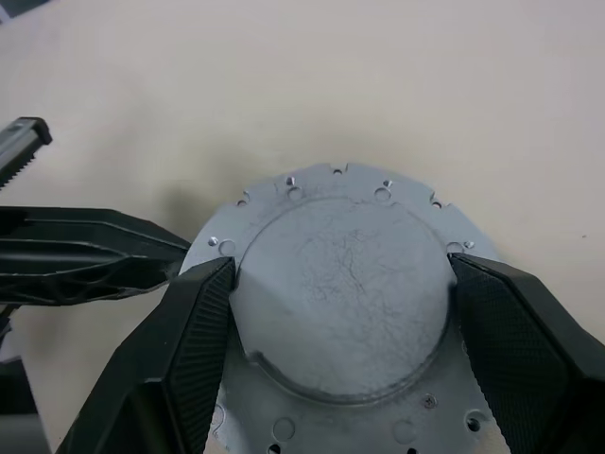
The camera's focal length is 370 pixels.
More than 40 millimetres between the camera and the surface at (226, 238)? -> Yes
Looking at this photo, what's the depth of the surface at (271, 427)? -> 8.2 centimetres
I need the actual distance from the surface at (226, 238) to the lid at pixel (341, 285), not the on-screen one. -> 3.5 centimetres
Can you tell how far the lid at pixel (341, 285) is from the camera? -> 9.2 centimetres
